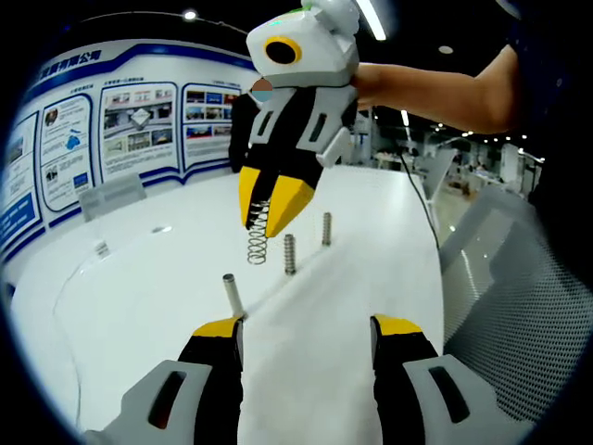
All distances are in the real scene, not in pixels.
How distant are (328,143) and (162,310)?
0.860 feet

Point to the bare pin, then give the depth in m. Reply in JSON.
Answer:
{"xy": [233, 295], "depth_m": 0.174}

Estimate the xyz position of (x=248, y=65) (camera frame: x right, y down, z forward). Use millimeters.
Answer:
(-843, -2543, 2224)

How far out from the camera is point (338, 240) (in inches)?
14.44

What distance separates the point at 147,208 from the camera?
1.983ft

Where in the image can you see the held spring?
[258,243]

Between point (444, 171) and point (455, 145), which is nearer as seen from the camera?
point (444, 171)

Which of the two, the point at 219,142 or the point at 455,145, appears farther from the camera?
the point at 455,145

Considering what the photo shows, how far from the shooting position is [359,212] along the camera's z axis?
1.677ft

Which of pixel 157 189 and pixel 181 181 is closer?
pixel 157 189

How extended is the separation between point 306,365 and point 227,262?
0.674 ft

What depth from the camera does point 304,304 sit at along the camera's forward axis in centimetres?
21.8

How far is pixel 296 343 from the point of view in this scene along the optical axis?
0.17m

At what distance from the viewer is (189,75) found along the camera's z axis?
1547 millimetres

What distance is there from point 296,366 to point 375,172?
1369 millimetres

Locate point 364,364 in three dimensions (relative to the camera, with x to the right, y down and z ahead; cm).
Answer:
(5.6, 12.5, 14.0)

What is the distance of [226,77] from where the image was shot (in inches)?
79.17

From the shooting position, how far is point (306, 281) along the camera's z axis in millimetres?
257

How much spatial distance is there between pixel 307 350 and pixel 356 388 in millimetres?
60
